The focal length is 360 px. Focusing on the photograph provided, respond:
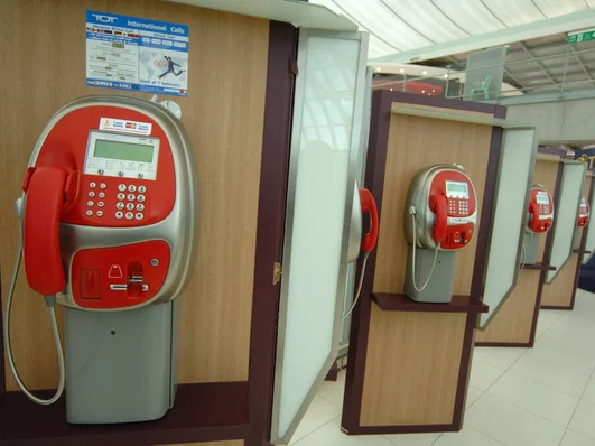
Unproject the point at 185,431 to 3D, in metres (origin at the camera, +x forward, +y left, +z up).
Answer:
(0.93, 0.29, -0.54)

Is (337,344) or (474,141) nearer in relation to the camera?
(337,344)

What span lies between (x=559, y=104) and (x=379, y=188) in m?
5.82

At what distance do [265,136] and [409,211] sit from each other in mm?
1253

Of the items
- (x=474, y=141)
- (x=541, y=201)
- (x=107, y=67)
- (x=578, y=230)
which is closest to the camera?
(x=107, y=67)

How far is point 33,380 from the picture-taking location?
3.43 feet

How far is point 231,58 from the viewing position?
3.42ft

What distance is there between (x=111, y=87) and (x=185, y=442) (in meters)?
0.96

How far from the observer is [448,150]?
7.22ft

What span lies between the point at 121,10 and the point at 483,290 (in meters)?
2.43

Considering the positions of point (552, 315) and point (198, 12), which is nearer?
point (198, 12)

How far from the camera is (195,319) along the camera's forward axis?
1127mm

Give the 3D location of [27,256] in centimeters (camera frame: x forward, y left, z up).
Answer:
(74, 55, -7)

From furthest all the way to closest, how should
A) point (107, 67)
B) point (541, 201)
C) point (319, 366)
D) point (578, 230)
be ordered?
point (578, 230), point (541, 201), point (319, 366), point (107, 67)

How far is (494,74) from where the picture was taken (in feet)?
18.7

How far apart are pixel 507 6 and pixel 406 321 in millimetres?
8447

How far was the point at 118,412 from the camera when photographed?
2.98 ft

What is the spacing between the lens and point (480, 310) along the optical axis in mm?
2153

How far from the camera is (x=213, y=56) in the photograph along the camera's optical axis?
103 cm

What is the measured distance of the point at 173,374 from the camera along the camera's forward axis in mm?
978

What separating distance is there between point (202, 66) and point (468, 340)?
7.56ft

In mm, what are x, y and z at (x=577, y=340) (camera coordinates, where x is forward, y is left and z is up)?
(4292, -3443, -1438)

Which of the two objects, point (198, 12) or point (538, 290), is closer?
point (198, 12)
